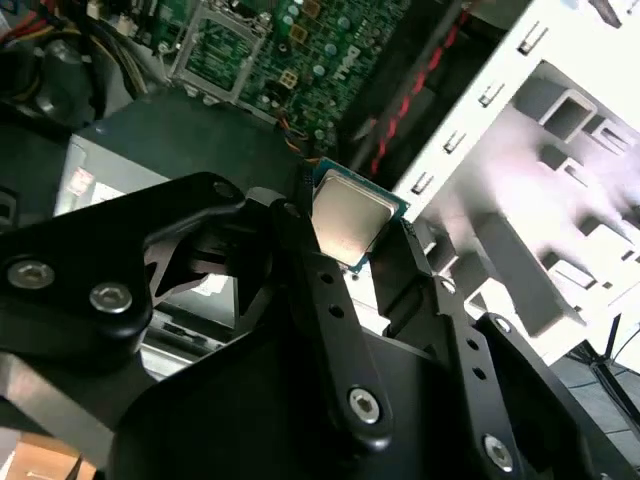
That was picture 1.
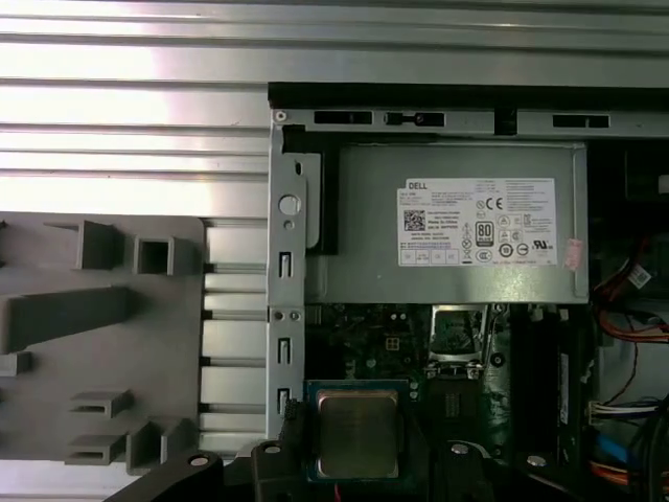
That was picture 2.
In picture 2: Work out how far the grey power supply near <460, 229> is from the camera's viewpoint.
about 20.0 centimeters
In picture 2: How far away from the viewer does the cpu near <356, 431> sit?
about 14.6 centimeters
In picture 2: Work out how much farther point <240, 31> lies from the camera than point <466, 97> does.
about 17.3 centimeters
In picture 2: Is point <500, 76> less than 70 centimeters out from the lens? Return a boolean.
true
